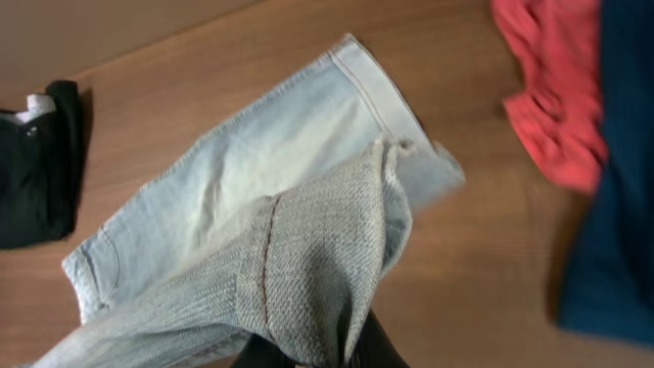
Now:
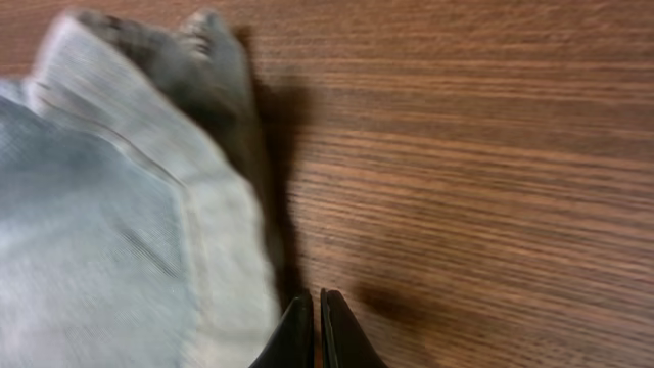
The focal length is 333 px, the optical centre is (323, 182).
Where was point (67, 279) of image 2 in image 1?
[237, 223]
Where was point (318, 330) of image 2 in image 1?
on the gripper
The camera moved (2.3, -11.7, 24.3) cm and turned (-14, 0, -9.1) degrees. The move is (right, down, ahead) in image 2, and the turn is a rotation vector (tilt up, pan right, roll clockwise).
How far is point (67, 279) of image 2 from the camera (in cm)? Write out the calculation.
Same point in image 1: (237, 223)
Lens distortion: small
Corrected for the turn = (237, 223) rotated by (14, 0, 9.1) degrees = (238, 127)
Parallax in x = 238 - 67 = 171 px
Pixels from centre = 238 - 323 = -85 px
Depth = (focal length · move right - pixels from centre · move ahead) / parallax = (333 · 2.3 - (-85) · 24.3) / 171 = (765.9 - (-2065.5)) / 171 = 2831.4 / 171 = 16.6 cm
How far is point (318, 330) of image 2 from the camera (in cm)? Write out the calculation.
Same point in image 1: it moves with the camera, so can't triangulate
Estimated depth ≈ 10.9 cm
